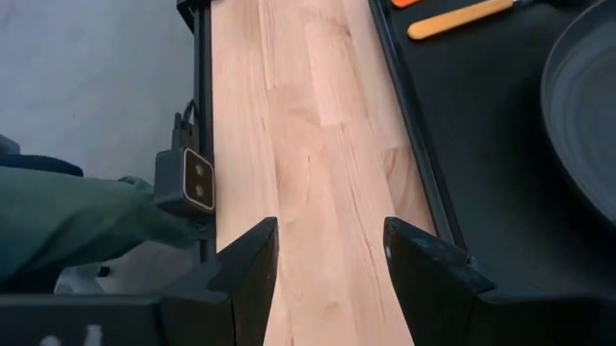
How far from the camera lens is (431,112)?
276 millimetres

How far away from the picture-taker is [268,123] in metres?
0.303

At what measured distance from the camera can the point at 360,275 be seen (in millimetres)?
239

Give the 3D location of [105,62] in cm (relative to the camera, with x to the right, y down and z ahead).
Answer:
(-104.7, -58.7, 161.6)

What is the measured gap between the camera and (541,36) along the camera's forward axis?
0.933 ft

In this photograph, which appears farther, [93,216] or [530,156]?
[93,216]

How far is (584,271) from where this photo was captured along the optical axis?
8.44 inches

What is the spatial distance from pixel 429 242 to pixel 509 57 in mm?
283

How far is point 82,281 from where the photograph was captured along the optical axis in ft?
3.636

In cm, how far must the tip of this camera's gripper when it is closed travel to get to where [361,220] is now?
15.1

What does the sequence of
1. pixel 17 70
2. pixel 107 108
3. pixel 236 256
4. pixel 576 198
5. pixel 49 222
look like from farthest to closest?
pixel 17 70 → pixel 107 108 → pixel 49 222 → pixel 576 198 → pixel 236 256

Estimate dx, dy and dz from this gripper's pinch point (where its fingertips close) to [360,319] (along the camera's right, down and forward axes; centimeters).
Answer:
(3.0, 8.8, 11.9)

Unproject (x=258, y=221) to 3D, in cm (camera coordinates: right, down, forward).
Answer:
(-4.0, 4.0, 26.8)

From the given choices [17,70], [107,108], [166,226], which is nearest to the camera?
[166,226]

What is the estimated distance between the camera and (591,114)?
0.249 m

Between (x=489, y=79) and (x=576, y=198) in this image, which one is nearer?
(x=576, y=198)

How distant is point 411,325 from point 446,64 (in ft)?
0.898

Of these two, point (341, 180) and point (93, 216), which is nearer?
point (341, 180)

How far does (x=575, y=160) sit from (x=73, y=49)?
218.8 cm

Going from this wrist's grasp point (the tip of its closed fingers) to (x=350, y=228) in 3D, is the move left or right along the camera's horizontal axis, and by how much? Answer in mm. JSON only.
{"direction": "right", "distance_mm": 26}

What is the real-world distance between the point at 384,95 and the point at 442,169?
0.088 metres

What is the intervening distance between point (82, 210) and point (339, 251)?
643mm

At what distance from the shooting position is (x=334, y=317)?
231mm

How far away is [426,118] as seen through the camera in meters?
0.275

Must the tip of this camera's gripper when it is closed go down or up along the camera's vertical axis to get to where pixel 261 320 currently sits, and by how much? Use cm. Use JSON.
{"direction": "down", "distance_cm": 2.0}

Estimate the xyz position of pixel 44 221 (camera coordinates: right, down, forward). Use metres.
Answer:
(-0.527, 0.094, 0.624)

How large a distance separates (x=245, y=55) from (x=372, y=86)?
14.3 centimetres
